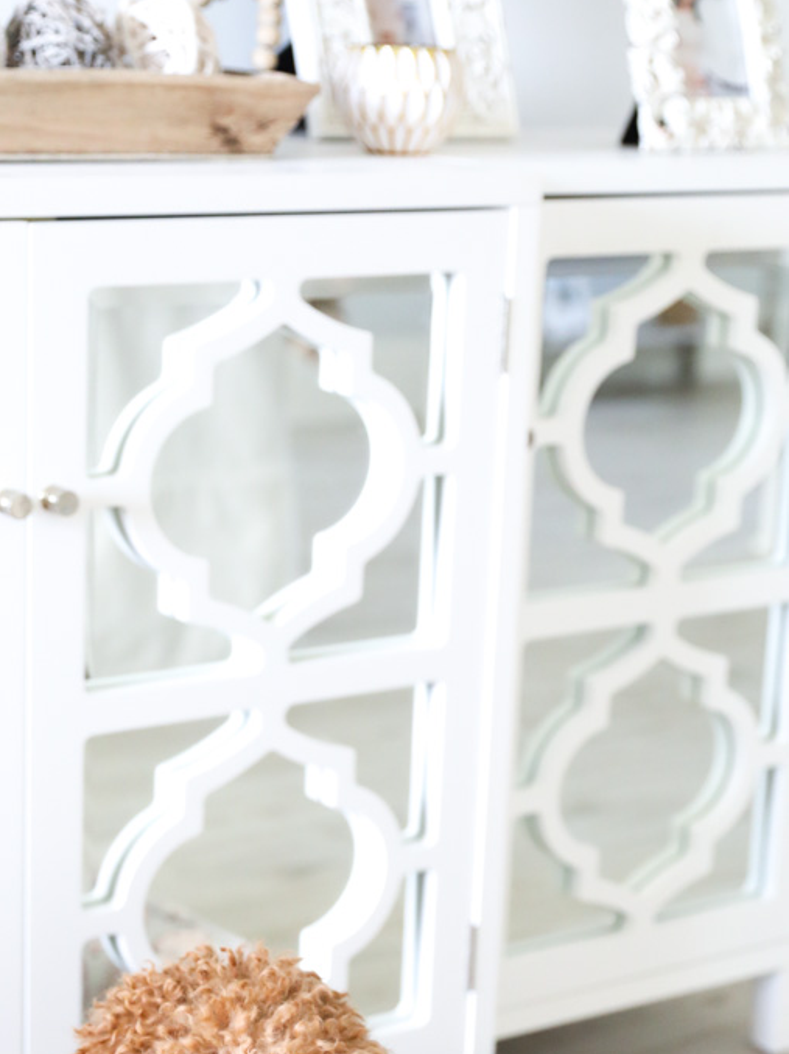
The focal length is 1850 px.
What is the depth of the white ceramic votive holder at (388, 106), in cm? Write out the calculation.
Endpoints: (333, 90), (459, 90)
Physical size ≈ 10.6 cm
Size in the image = 459 - 333 = 126 px
Depth = focal length * physical size / size in the image = 1850 * 10.6 / 126 = 155.6 cm
